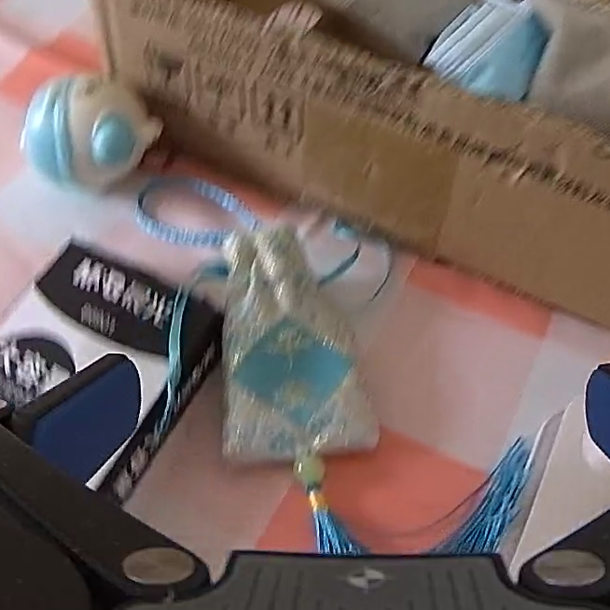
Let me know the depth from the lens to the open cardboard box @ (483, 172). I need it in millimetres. 219
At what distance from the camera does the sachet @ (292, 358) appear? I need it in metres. 0.211
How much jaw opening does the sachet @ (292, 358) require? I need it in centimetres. 4.1
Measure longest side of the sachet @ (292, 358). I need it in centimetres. 7.2
